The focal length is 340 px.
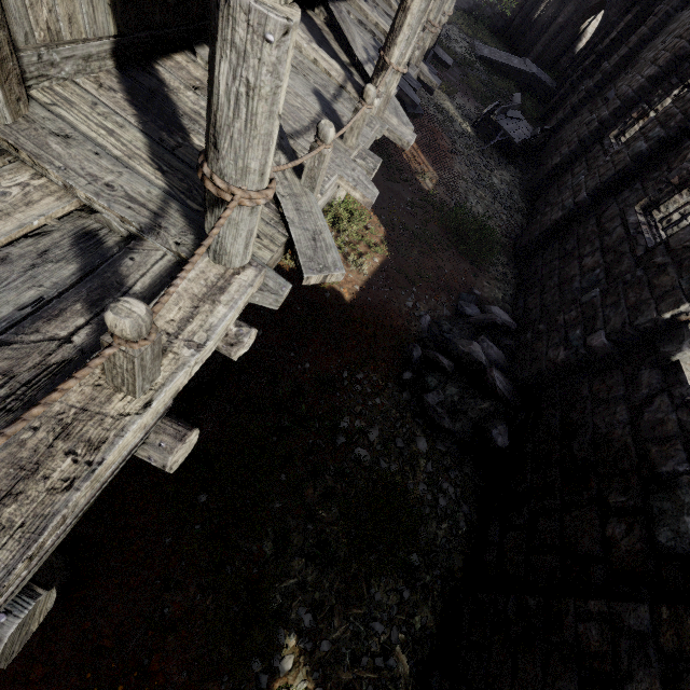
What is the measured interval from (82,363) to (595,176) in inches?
441

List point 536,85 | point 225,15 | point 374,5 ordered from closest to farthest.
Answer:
point 225,15, point 374,5, point 536,85

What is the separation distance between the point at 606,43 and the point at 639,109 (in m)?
10.7

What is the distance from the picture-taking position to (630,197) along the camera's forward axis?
743cm

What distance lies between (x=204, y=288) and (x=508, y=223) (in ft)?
36.5

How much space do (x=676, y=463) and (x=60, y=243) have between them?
6.03 meters

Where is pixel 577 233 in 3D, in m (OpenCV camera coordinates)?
(5.65, -2.71, 8.39)

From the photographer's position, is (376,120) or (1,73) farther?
(376,120)

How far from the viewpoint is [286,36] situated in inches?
68.6

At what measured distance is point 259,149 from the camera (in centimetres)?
214

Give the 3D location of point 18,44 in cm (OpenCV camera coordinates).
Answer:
(-252, -232, 267)

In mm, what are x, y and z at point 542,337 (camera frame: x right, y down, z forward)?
(3683, -130, 6422)

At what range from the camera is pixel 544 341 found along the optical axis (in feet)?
20.7

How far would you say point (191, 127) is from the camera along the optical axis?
3.57 meters

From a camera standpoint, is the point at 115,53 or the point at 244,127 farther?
the point at 115,53

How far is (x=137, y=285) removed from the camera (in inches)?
101

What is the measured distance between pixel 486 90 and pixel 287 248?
19.6 m

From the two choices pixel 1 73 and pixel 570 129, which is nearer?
pixel 1 73

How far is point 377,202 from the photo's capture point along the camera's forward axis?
8.47 metres

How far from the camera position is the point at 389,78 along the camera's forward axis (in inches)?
210

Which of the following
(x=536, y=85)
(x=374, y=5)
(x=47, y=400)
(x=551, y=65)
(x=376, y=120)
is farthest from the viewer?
(x=551, y=65)

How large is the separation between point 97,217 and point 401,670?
5613mm

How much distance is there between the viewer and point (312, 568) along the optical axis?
4125 millimetres
